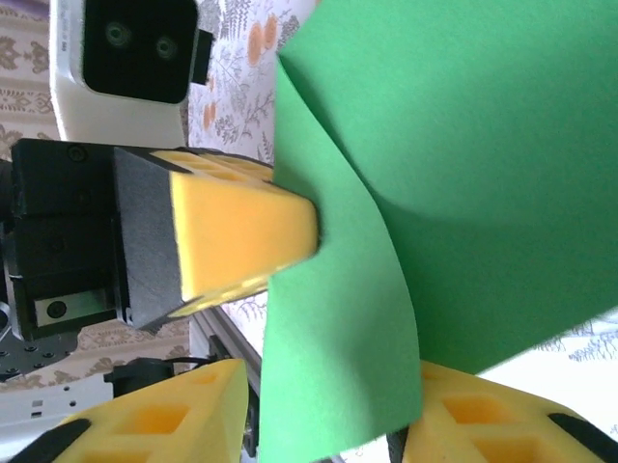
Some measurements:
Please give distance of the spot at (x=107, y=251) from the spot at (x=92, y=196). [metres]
0.020 metres.

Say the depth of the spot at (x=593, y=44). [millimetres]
64 millimetres.

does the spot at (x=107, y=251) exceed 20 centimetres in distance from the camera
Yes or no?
No.

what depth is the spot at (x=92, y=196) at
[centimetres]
13.0 centimetres.

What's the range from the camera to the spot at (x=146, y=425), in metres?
0.070 metres.

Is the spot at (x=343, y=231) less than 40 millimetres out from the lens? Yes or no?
No.

